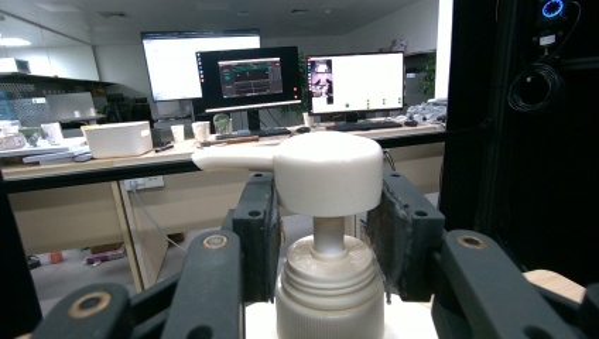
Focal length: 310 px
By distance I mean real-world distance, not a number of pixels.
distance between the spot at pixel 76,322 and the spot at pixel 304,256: 5.1 centimetres
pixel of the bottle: 328,281
